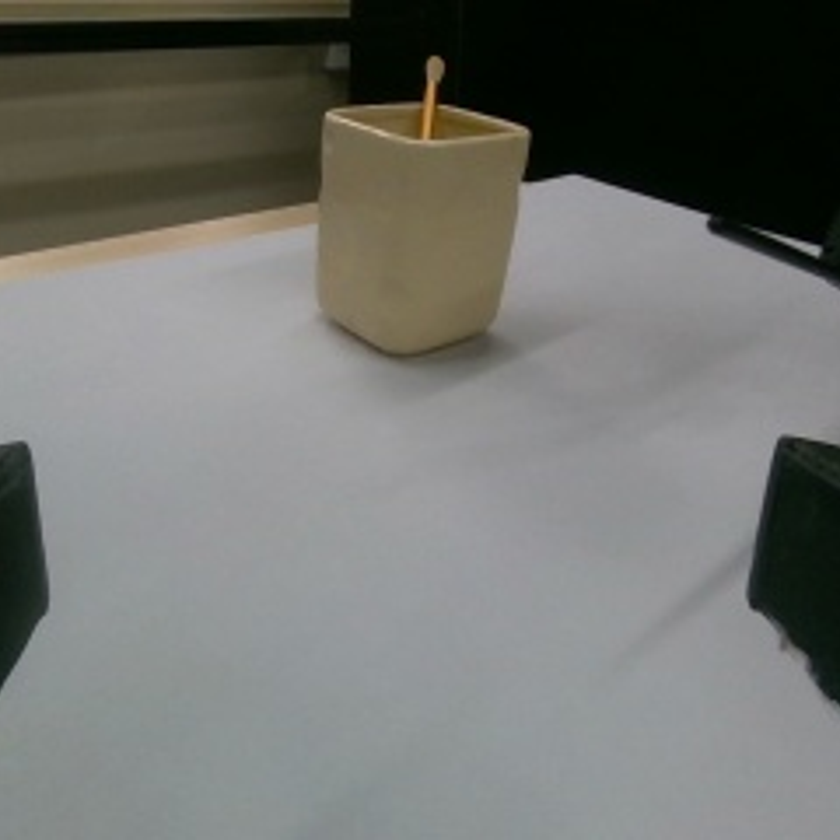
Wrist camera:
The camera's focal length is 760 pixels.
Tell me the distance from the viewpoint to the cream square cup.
Approximately 34.3 centimeters.

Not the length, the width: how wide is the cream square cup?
Approximately 9.9 centimeters.

